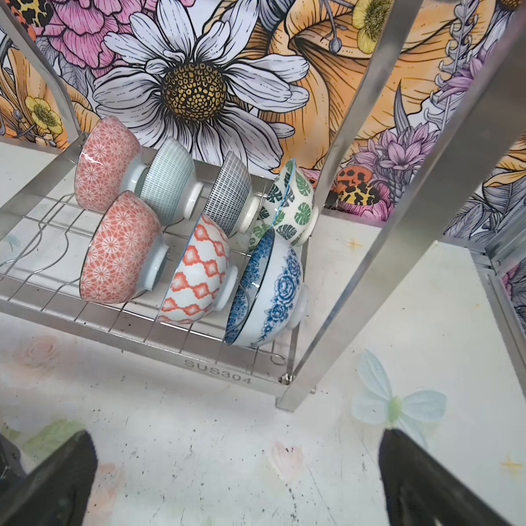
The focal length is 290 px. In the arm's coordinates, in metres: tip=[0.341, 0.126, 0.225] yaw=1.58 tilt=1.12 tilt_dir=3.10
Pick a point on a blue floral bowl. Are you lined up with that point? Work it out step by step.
Blue floral bowl: at (270, 298)
Where the gripper would land if lowered straight down: (212, 494)
Error right in the image ≈ 0.039 m
Error up in the image ≈ 0.120 m
Image right, in the arm's axes = (cos(yaw), sin(yaw)) = (cos(1.58), sin(1.58)) = (-0.009, 1.000)
Image up, in the arm's axes = (-sin(yaw), cos(yaw)) = (-1.000, -0.009)
Move = error right × image right + error up × image up = 0.039 × (-0.009, 1.000) + 0.120 × (-1.000, -0.009) = (-0.120, 0.038) m
Target = tip + move = (0.341, 0.126) + (-0.120, 0.038) = (0.221, 0.164) m
Length of the move = √((-0.120)² + 0.038²) = 0.126 m
Lined up (within 0.02 m)? 0.126 ≥ 0.02, so no
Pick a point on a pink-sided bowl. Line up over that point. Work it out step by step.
Pink-sided bowl: at (110, 158)
Where the gripper would land if lowered straight down: (212, 494)
Error right in the image ≈ -0.135 m
Error up in the image ≈ 0.296 m
Image right, in the arm's axes = (cos(yaw), sin(yaw)) = (cos(1.58), sin(1.58)) = (-0.009, 1.000)
Image up, in the arm's axes = (-sin(yaw), cos(yaw)) = (-1.000, -0.009)
Move = error right × image right + error up × image up = -0.135 × (-0.009, 1.000) + 0.296 × (-1.000, -0.009) = (-0.295, -0.138) m
Target = tip + move = (0.341, 0.126) + (-0.295, -0.138) = (0.046, -0.012) m
Length of the move = √((-0.295)² + (-0.138)²) = 0.326 m
Lined up to begin with (within 0.02 m)? 0.326 ≥ 0.02, so no
